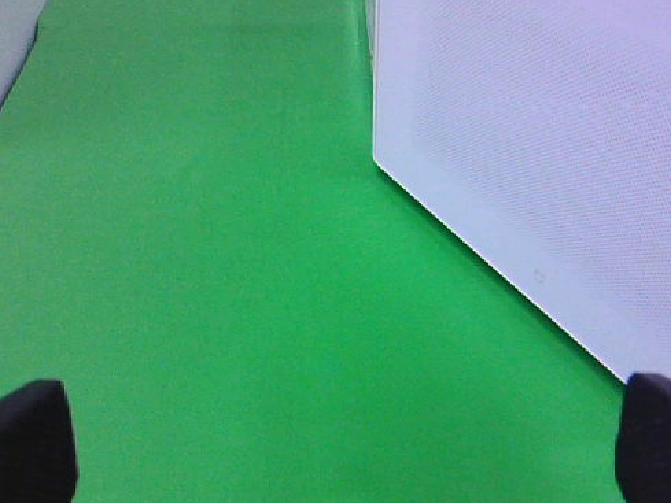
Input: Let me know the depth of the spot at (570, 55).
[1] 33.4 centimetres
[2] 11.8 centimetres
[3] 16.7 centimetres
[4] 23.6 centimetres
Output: 1
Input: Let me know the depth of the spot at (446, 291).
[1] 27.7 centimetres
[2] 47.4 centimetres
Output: 2
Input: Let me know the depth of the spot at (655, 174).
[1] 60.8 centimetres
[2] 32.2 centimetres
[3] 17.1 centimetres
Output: 2
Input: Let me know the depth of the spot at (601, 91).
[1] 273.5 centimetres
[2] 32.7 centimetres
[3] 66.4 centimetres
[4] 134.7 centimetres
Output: 2
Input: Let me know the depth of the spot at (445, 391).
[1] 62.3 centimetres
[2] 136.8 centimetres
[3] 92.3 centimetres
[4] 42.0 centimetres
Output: 4
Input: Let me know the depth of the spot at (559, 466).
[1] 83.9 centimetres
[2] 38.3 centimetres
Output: 2
